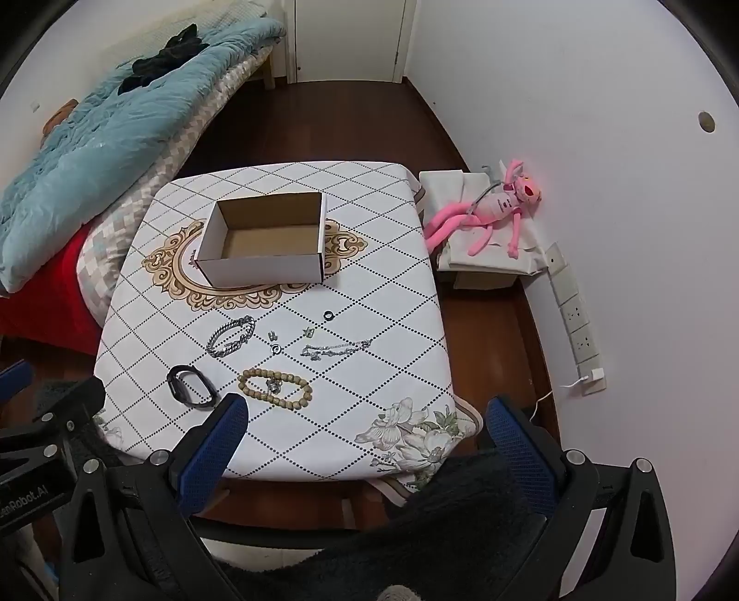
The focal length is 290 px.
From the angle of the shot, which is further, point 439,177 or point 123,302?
point 439,177

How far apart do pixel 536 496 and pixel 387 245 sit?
16.67 inches

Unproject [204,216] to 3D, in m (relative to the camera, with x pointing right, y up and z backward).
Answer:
(-0.309, 0.186, -0.455)

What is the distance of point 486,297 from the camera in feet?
3.10

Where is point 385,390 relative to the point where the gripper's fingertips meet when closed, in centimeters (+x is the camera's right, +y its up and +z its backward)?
(2.2, -6.0, -22.5)

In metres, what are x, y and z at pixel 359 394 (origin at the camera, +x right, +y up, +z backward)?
(-0.010, -0.100, -0.350)

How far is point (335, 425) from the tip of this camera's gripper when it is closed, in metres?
0.23

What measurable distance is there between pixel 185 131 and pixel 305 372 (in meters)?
0.84

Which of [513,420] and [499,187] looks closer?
[513,420]

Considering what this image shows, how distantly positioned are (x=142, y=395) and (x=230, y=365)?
15.9 cm

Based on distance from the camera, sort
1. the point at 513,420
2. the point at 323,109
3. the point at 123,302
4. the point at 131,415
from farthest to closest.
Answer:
1. the point at 323,109
2. the point at 123,302
3. the point at 131,415
4. the point at 513,420

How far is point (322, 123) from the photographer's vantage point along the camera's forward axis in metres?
1.38

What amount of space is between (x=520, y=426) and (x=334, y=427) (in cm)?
28.2

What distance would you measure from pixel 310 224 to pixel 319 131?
124.0 centimetres

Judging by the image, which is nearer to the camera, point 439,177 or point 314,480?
point 314,480

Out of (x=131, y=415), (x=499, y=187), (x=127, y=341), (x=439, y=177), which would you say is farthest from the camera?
(x=439, y=177)

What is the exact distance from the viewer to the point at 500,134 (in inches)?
32.88

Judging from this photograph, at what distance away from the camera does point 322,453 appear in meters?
0.31

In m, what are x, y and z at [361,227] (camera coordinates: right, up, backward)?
(-0.009, 0.146, -0.463)

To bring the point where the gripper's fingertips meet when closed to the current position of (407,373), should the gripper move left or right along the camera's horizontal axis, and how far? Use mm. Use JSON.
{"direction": "right", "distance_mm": 51}

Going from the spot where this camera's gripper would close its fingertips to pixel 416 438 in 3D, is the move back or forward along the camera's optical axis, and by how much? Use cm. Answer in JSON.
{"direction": "forward", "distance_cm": 20.2}

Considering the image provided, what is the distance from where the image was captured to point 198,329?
0.36m

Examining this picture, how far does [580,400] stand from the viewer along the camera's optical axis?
608mm

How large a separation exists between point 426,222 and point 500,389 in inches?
22.62

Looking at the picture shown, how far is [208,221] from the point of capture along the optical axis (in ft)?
1.19

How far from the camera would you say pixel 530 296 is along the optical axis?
84.7 centimetres

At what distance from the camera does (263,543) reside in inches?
10.65
